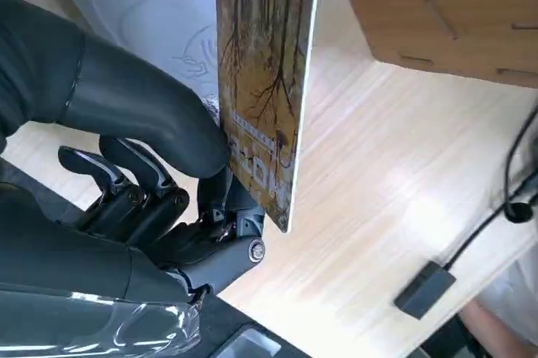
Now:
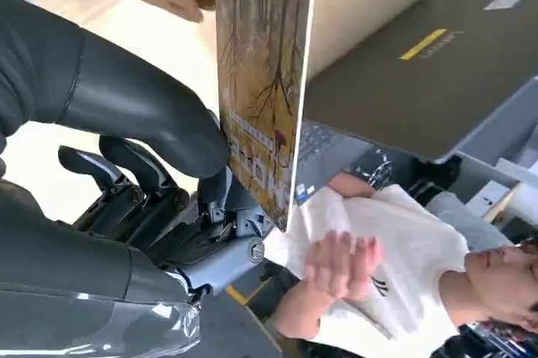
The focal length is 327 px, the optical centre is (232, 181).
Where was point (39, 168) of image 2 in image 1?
[276, 270]
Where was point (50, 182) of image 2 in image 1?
[285, 282]
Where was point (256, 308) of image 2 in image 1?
[431, 350]
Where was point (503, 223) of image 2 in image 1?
out of view
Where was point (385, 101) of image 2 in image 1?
out of view
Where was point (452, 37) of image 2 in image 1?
out of view
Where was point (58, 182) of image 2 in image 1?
[292, 280]
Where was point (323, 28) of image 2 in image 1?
out of view
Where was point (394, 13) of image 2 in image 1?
out of view
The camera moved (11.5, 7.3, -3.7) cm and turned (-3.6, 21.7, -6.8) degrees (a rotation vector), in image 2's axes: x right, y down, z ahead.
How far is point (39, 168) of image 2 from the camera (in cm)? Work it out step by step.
Same point in image 1: (276, 270)
Lens distortion: small
With the camera's turn undone = (276, 270) rotated by (3.6, -21.7, 6.8) degrees = (141, 247)
Disparity in x = 141 - 39 = 102 px
Pixels from centre = 141 - 232 = -91 px
Depth = (focal length * move right - pixels from centre * move ahead) / disparity = (327 * 11.5 - (-91) * (-3.7)) / 102 = (3760.5 - 336.7) / 102 = 3423.8 / 102 = 33.6 cm
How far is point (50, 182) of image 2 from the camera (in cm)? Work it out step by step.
Same point in image 1: (285, 282)
Lens distortion: small
With the camera's turn undone = (285, 282) rotated by (3.6, -21.7, 6.8) degrees = (149, 259)
Disparity in x = 149 - 50 = 99 px
Pixels from centre = 149 - 232 = -83 px
Depth = (focal length * move right - pixels from centre * move ahead) / disparity = (327 * 11.5 - (-83) * (-3.7)) / 99 = (3760.5 - 307.1) / 99 = 3453.4 / 99 = 34.9 cm
